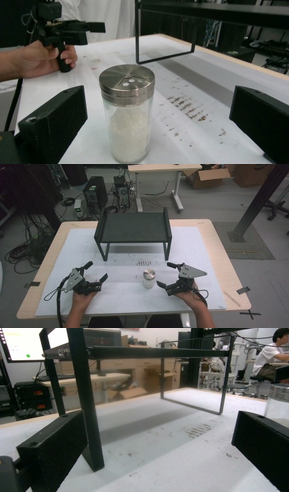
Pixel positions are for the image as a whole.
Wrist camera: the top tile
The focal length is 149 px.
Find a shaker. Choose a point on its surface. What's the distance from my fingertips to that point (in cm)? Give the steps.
Where the fingertips would meet: pixel (155, 90), depth ≈ 11.2 cm
Shaker: pixel (127, 113), depth ≈ 12.4 cm
Forward = object depth − fingertip depth = 12.4 − 11.2 = 1.2 cm
Right of the fingertips ≈ -2.3 cm
Down from the fingertips ≈ 2.0 cm
Total distance = √(forward² + right² + down²) = √(1.2² + (-2.3)² + 2.0²) = 3.3 cm
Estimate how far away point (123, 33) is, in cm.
184.4
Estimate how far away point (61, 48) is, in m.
0.324
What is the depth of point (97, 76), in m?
0.339
